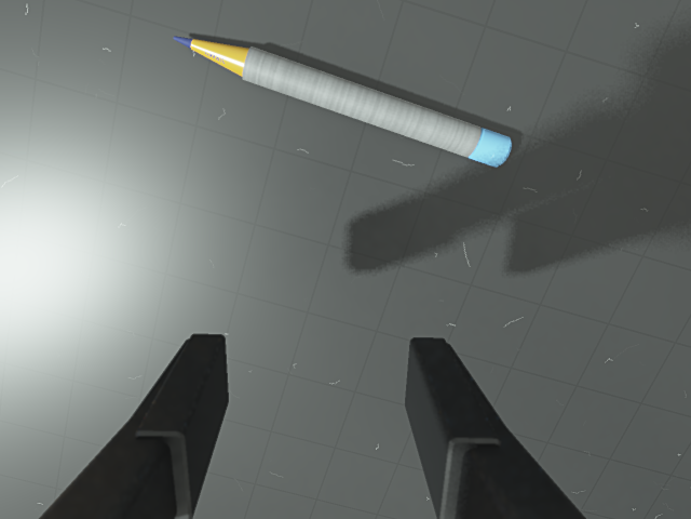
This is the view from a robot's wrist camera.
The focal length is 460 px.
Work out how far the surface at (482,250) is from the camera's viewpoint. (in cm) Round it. 16 centimetres
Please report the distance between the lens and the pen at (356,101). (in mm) 137 millimetres
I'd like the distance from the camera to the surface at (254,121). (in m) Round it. 0.15 metres
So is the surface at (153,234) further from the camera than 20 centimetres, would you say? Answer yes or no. no
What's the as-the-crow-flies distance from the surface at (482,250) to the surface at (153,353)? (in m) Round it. 0.12 metres
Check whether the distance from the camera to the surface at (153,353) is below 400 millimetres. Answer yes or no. yes
